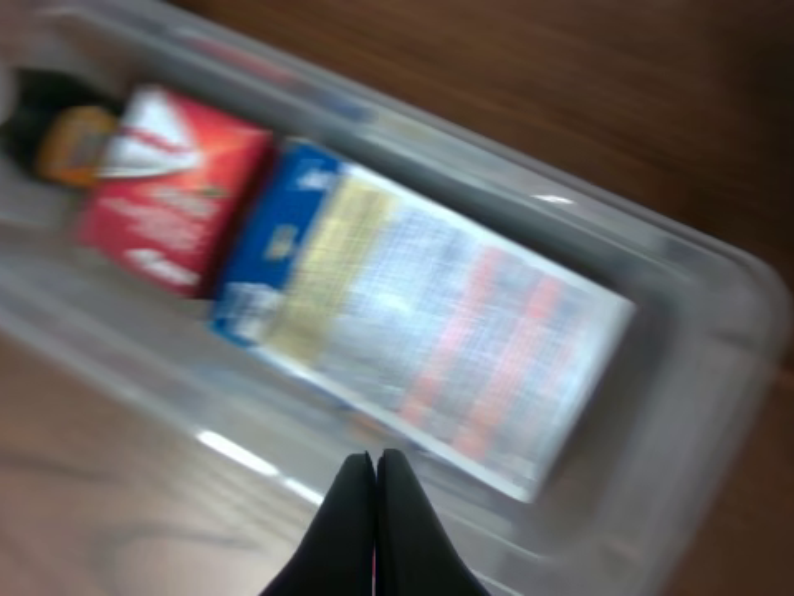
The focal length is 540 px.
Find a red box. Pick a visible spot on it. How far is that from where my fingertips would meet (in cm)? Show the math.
Where the fingertips would meet: pixel (372, 492), depth ≈ 9.5 cm
Red box: pixel (186, 151), depth ≈ 24.9 cm
Forward = object depth − fingertip depth = 24.9 − 9.5 = 15.4 cm
Right of the fingertips ≈ -8.7 cm
Down from the fingertips ≈ -10.2 cm
Total distance = √(forward² + right² + down²) = √(15.4² + (-8.7)² + (-10.2)²) = 20.4 cm
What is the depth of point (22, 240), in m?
0.292
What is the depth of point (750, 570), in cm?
25.2
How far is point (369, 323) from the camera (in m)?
0.245
